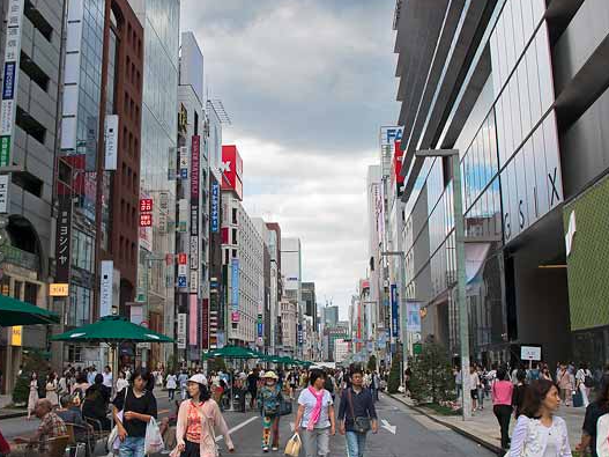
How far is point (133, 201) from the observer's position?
2454 inches

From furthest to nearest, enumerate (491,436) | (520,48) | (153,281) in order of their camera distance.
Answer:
(153,281) > (520,48) > (491,436)

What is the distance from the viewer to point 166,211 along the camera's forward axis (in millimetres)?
73350

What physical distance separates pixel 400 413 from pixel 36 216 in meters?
26.3

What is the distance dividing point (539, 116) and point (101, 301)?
32.8m

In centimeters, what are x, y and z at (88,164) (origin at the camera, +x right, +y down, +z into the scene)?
(-1541, -454, 4985)

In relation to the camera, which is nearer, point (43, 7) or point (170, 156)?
point (43, 7)

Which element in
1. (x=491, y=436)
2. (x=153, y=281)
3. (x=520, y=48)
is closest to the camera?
(x=491, y=436)

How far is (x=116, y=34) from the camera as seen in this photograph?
200 feet

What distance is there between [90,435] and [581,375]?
2187cm

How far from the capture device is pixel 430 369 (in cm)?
3235

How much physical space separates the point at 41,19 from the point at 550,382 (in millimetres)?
46556

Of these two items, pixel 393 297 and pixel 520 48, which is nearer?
pixel 520 48

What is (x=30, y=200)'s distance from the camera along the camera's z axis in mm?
42945

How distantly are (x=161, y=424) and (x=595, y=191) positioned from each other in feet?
53.7

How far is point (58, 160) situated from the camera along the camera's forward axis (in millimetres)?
47512

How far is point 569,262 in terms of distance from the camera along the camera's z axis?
2631cm

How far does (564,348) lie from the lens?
123 feet

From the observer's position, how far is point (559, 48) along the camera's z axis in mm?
29255

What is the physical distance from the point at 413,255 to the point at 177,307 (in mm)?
26743

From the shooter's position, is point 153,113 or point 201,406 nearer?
point 201,406

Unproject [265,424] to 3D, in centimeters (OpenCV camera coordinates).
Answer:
(-90, 448, 1610)

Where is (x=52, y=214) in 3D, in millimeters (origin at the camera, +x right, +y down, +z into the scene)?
(-16693, -930, 46008)
